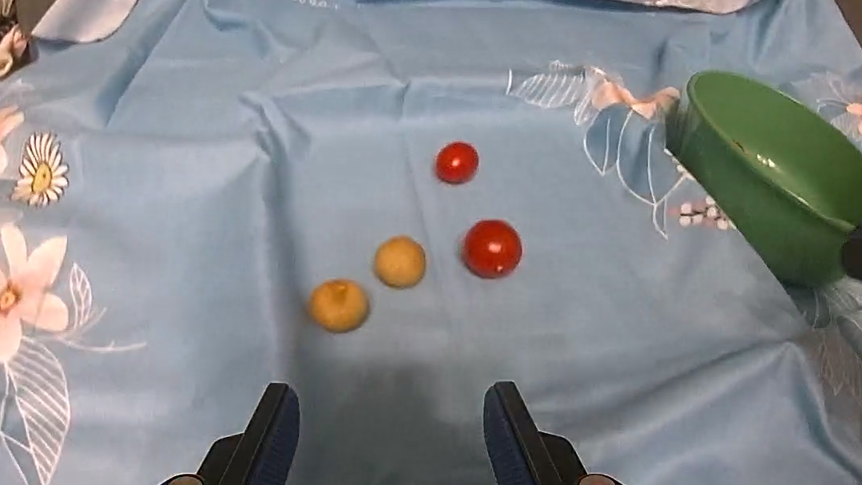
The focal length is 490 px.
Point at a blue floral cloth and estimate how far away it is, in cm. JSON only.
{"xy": [237, 107], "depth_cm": 29.7}
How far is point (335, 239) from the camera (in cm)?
27.2
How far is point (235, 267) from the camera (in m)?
0.233
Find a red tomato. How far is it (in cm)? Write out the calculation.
Location: (490, 248)
Endpoints: (462, 249), (522, 249)
Apparent size = 522 − 462 = 60 px
Actual size ≈ 3.1 cm
Distance from the camera = focal length × actual size / apparent size = 490 × 3.1 / 60 = 25.3 cm
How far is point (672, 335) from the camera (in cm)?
23.7
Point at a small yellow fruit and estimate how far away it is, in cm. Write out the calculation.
Location: (401, 258)
Endpoints: (399, 236), (399, 288)
Apparent size = 288 − 236 = 52 px
Actual size ≈ 2.6 cm
Distance from the camera = focal length × actual size / apparent size = 490 × 2.6 / 52 = 24.5 cm
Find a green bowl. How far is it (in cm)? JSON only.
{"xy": [783, 172], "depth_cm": 35.0}
